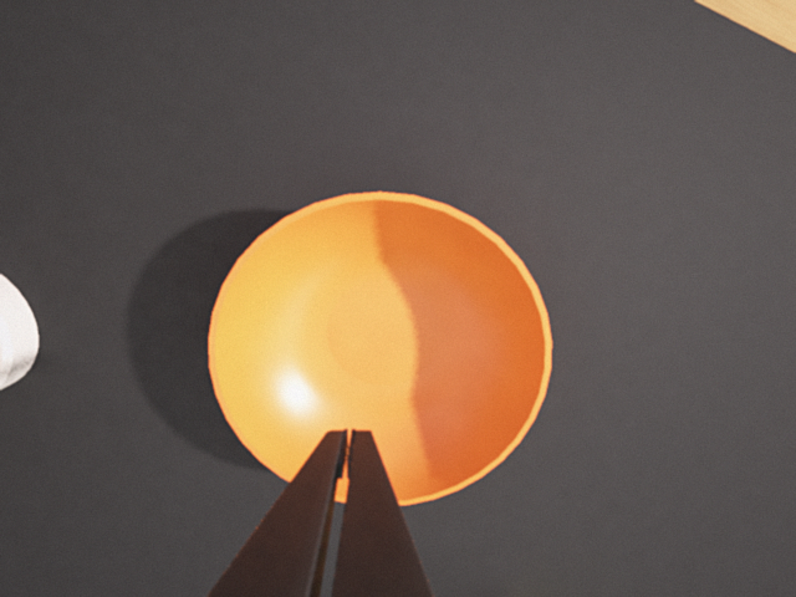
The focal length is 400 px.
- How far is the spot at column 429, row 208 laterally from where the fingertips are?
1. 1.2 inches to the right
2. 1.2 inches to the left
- 1
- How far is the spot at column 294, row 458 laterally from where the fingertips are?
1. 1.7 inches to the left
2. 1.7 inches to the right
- 1
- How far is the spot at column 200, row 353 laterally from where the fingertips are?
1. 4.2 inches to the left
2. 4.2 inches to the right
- 1
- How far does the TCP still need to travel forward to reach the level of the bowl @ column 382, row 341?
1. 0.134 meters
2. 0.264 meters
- 1
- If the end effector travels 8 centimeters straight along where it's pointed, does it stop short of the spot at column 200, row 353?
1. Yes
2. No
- 1
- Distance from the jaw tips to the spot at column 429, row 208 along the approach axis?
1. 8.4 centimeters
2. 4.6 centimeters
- 1
